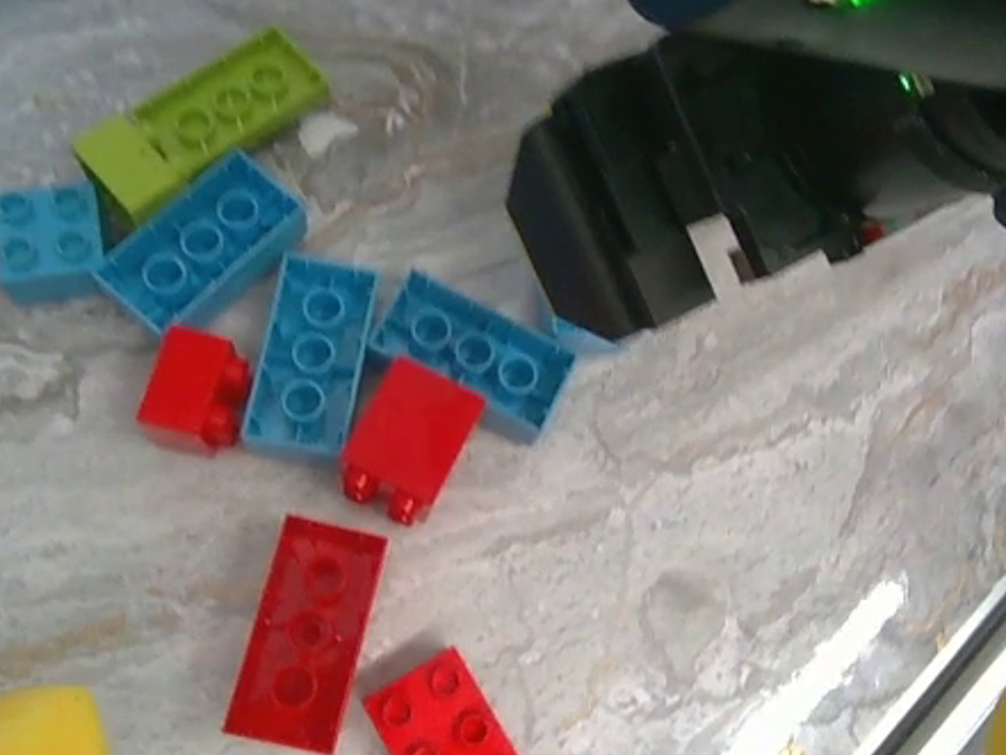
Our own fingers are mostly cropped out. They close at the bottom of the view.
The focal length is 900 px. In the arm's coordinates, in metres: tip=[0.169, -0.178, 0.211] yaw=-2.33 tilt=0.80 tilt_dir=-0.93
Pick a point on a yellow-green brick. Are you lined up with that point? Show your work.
Yellow-green brick: pixel (206, 117)
Going straight down, the gripper lands at: (437, 724)
Gap right in the picture ~ -0.089 m
Gap up in the picture ~ 0.202 m
Picture right, in the arm's axes = (cos(yaw), sin(yaw)) = (cos(-2.33), sin(-2.33)) = (-0.688, -0.725)
Picture up, in the arm's axes = (-sin(yaw), cos(yaw)) = (0.725, -0.688)
Move = gap right * picture right + gap up * picture up = -0.089 * (-0.688, -0.725) + 0.202 * (0.725, -0.688) = (0.208, -0.074) m
Goal = tip + move = (0.169, -0.178) + (0.208, -0.074) = (0.377, -0.252) m
Length of the move = sqrt(0.208**2 + (-0.074)**2) = 0.221 m
Lined up (within 0.02 m)? 0.221 >= 0.02, so no
